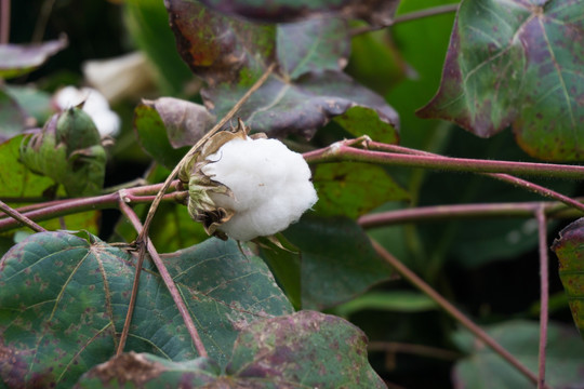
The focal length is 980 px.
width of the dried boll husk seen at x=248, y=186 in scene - 5.4 cm
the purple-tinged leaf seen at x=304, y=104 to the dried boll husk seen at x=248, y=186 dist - 10.8 cm
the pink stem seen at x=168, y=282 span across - 0.4 cm
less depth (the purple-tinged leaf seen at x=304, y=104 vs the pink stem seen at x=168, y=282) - The pink stem
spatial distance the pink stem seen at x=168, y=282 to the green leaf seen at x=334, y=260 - 14.1 cm
